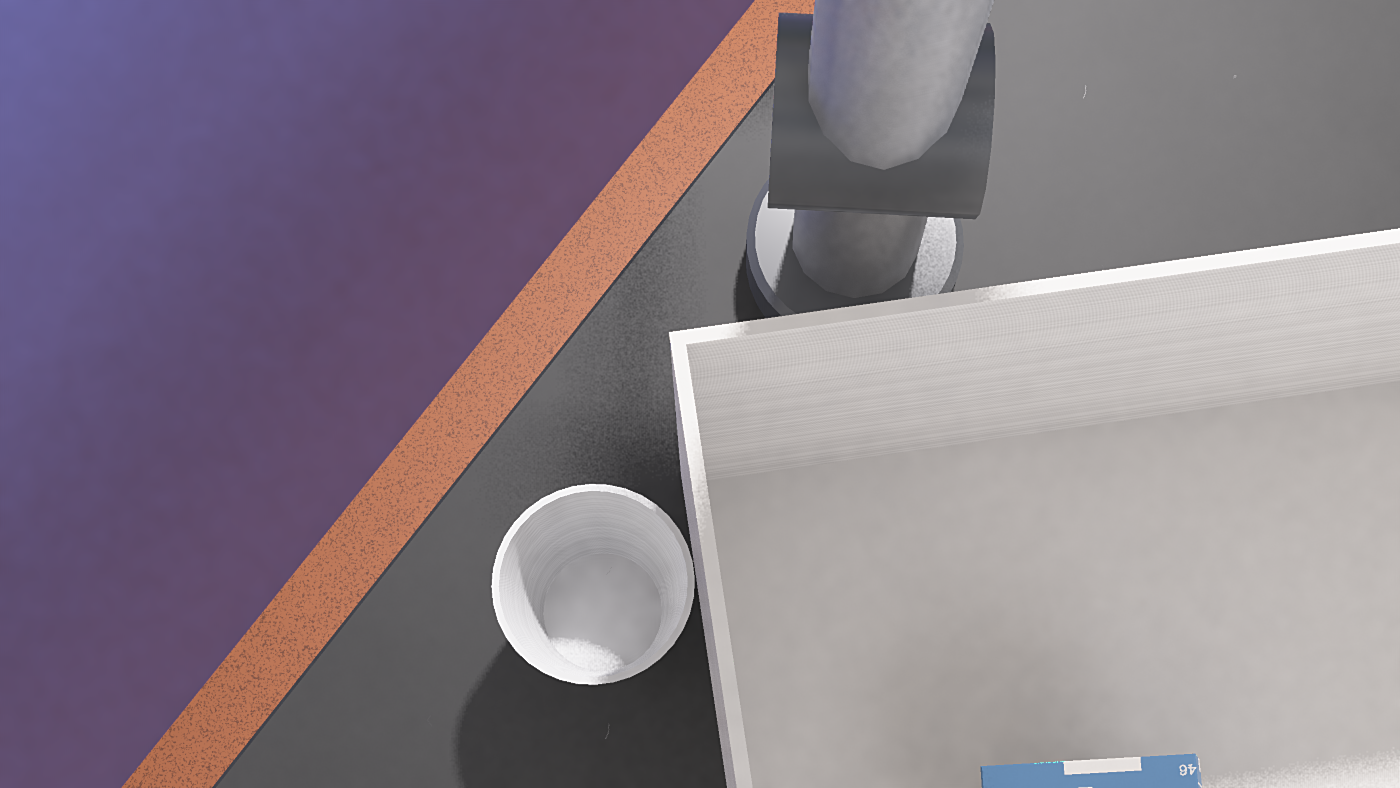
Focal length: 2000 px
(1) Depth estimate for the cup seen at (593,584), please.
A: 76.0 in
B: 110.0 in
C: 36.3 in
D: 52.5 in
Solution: C
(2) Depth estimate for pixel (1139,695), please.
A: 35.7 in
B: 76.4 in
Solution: A
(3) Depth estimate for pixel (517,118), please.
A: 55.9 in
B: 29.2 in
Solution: A
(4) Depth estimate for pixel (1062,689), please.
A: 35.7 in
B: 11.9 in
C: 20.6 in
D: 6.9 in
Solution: A
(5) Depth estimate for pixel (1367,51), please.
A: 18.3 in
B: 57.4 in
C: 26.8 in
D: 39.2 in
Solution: D
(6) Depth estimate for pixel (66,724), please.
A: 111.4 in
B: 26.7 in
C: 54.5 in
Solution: C
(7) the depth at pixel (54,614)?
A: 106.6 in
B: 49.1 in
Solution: B
